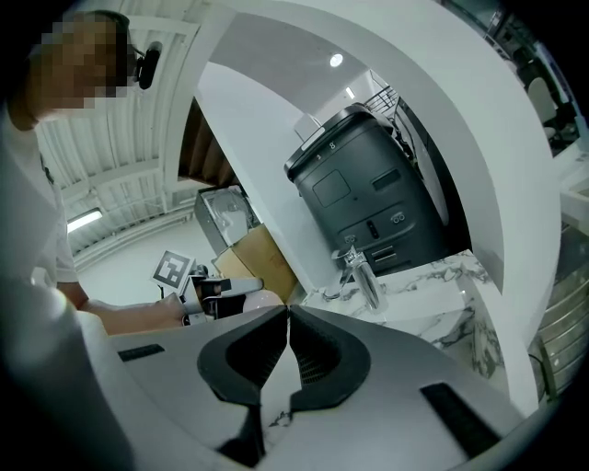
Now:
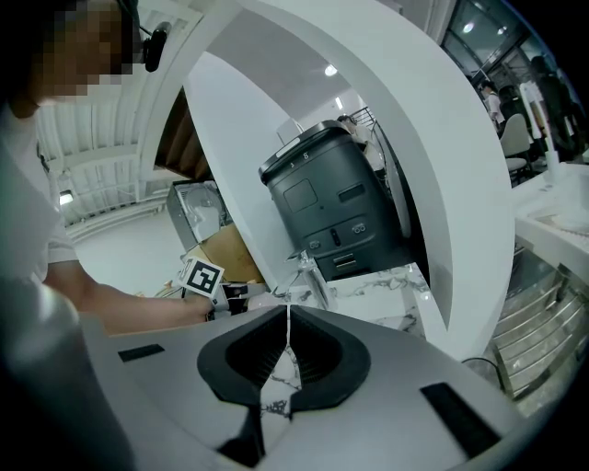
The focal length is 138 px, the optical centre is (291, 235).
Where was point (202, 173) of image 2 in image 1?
[226, 179]
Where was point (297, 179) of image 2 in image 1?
[326, 171]
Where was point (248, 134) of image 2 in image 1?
[266, 135]
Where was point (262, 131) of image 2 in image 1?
[280, 129]
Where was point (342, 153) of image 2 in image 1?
[370, 138]
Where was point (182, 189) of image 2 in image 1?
[208, 196]
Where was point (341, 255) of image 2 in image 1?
[380, 248]
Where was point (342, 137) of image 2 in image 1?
[368, 122]
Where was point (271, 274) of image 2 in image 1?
[305, 273]
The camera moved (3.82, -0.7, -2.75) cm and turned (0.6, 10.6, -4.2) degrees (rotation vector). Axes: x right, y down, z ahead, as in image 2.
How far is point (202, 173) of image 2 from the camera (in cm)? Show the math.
Match in image 1: (226, 179)
Lens distortion: too large to triangulate
Depth by eye ≈ 199.1 cm
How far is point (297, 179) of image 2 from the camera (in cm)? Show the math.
Match in image 1: (326, 171)
Lens distortion: small
Corrected for the turn = (326, 171) rotated by (-0.6, -10.6, 4.2) degrees = (304, 176)
Shift in x = 304 - 297 = 7 px, too small to triangulate
Depth by eye ≈ 64.0 cm
